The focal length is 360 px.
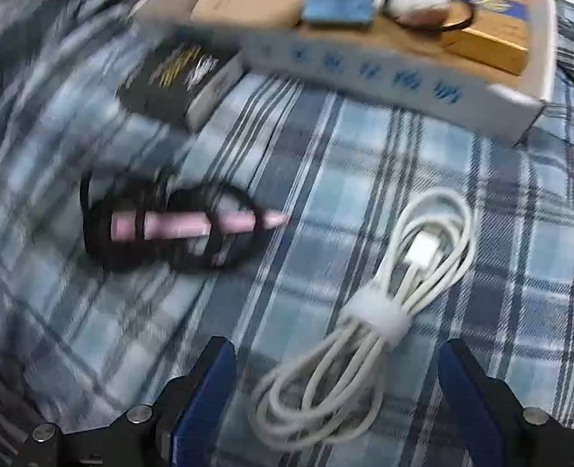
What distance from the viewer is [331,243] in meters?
0.151

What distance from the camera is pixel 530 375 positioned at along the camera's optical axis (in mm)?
115

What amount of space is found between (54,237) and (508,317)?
0.771 ft

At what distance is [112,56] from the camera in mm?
229

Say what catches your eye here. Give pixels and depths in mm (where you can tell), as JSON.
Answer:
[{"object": "shallow white cardboard tray", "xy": [393, 85], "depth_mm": 157}, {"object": "coiled white charging cable", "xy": [364, 326]}]

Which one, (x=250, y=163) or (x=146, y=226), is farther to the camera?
(x=250, y=163)

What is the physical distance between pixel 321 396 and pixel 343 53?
0.494ft

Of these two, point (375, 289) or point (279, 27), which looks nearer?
point (375, 289)

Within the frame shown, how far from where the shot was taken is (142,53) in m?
0.221

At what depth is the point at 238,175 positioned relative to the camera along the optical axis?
169 mm

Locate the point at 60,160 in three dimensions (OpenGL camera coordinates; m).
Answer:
(-0.142, 0.046, -0.186)

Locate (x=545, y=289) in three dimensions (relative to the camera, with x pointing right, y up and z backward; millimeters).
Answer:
(114, -24, -127)

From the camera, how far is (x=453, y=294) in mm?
134

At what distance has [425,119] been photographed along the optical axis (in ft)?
0.545

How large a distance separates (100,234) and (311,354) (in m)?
0.109

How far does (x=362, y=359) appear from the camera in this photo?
13.1 cm

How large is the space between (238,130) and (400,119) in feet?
0.275

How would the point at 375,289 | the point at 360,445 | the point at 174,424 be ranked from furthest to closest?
the point at 375,289 > the point at 360,445 > the point at 174,424
